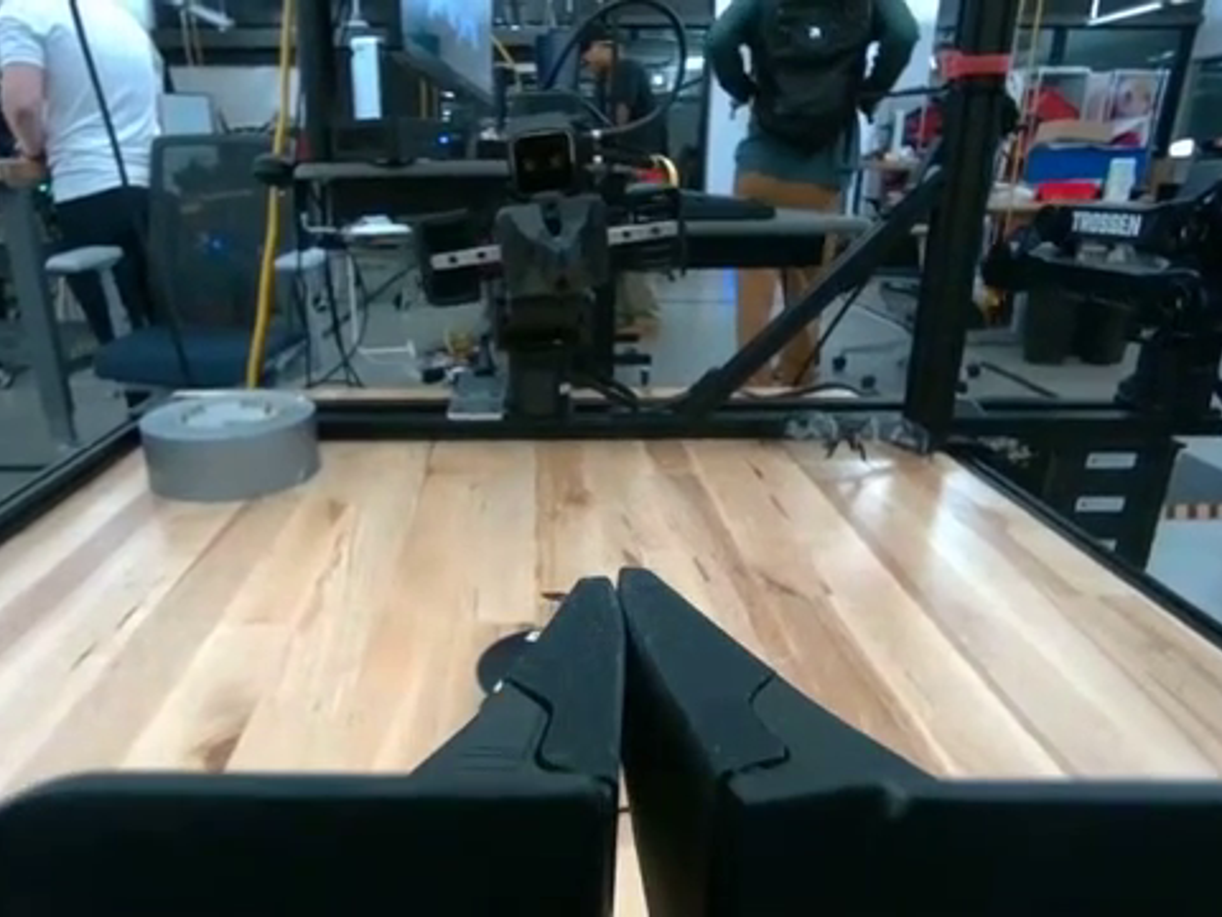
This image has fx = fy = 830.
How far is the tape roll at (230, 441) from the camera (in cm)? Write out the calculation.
True size ≈ 13.4 cm
Edges: (143, 447), (316, 447)
Size in the image = 316 − 143 = 173 px
Depth = focal length × true size / size in the image = 830 × 13.4 / 173 = 64.3 cm
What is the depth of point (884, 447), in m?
0.764
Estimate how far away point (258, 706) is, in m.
0.415
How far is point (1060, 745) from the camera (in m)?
0.387
